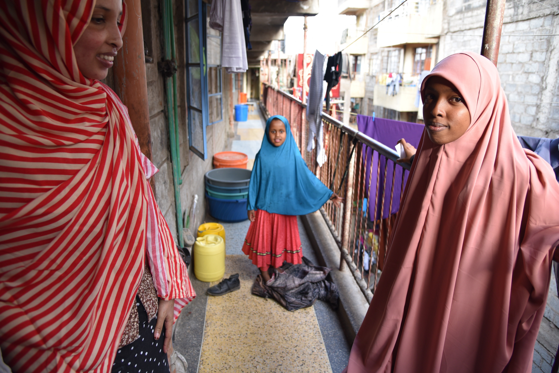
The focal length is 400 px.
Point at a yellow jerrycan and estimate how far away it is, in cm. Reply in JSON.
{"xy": [209, 258], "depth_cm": 305.0}
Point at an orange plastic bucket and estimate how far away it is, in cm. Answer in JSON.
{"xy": [230, 159], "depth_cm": 461.1}
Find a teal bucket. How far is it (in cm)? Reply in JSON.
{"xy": [226, 195], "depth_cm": 395.9}
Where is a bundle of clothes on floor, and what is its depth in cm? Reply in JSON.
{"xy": [297, 285], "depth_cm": 296.2}
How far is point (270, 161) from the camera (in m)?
2.991
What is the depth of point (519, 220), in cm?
150.7
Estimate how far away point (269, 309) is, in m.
2.871
